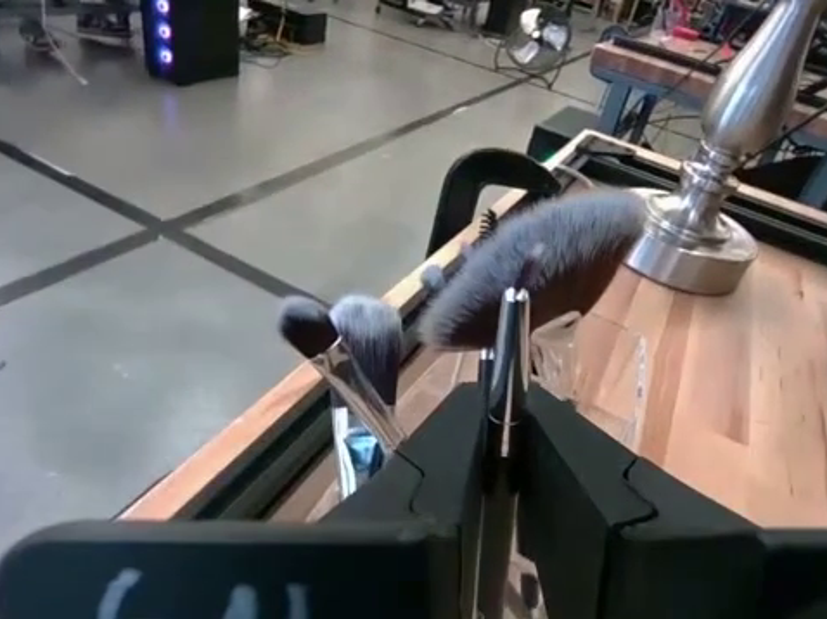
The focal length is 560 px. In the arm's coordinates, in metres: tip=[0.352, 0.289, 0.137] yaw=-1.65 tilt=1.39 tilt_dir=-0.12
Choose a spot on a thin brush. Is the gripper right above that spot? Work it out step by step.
Thin brush: at (502, 353)
Where the gripper would land: (507, 414)
Offset right in the image ≈ -0.006 m
Offset up in the image ≈ -0.005 m (measured parallel to the ground, though from here the point appears above the landing spot)
Image right, in the arm's axes = (cos(yaw), sin(yaw)) = (cos(-1.65), sin(-1.65)) = (-0.079, -0.997)
Image up, in the arm's axes = (-sin(yaw), cos(yaw)) = (0.997, -0.079)
Move = offset right × image right + offset up × image up = -0.006 × (-0.079, -0.997) + (-0.005) × (0.997, -0.079) = (-0.005, 0.006) m
Goal = tip + move = (0.352, 0.289) + (-0.005, 0.006) = (0.347, 0.295) m
Length of the move = √((-0.005)² + 0.006²) = 0.008 m
Lined up (within 0.02 m)? 0.008 < 0.02, so yes
